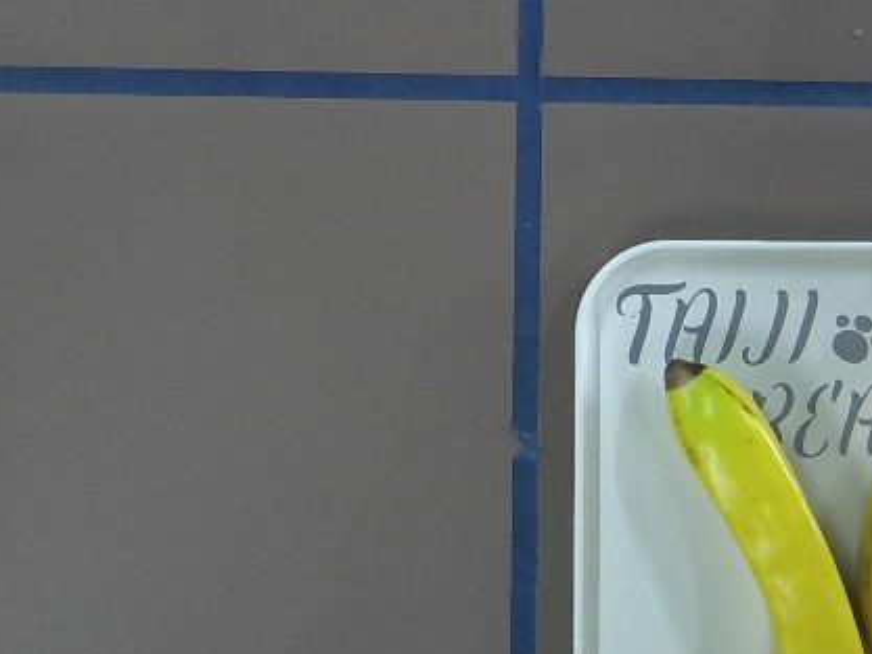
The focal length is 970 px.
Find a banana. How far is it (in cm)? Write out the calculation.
Pixel: (724, 431)
Opposite edges: (735, 534), (809, 503)
Span in the image = √((809 − 735)² + (534 − 503)²) = 80 px
Real span ≈ 2.9 cm
Distance = focal length × real span / span in the image = 970 × 2.9 / 80 = 35.2 cm
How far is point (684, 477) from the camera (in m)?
0.38
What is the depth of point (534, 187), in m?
0.37
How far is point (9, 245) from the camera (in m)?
0.36
